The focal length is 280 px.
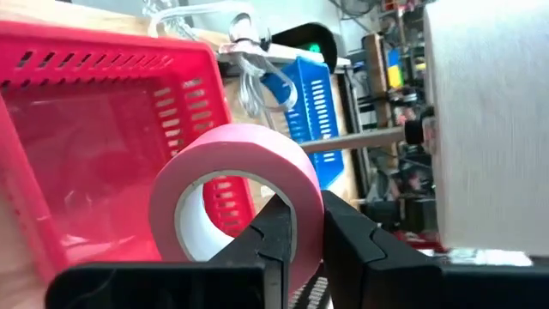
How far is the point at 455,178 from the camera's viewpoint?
0.127 m

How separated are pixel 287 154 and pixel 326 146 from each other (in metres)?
0.141

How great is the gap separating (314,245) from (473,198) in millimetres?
90

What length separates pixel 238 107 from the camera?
0.232 metres

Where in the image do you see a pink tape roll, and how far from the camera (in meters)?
[236,185], 0.188 meters

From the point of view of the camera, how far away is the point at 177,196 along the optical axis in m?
0.092

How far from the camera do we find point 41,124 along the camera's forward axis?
13.7 cm

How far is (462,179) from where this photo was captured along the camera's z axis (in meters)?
0.126

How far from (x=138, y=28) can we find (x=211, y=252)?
16.8 cm

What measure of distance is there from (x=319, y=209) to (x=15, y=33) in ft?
0.368

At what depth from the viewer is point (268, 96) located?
308 millimetres

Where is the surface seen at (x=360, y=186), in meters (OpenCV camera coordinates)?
(0.221, 0.078, 0.732)

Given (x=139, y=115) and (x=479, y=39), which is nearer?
(x=479, y=39)

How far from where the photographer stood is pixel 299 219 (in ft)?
0.287

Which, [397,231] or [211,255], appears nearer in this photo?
[211,255]

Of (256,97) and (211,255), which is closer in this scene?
(211,255)

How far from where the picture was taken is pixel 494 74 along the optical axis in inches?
4.51

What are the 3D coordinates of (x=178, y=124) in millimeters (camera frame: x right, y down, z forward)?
(-66, -22, 188)
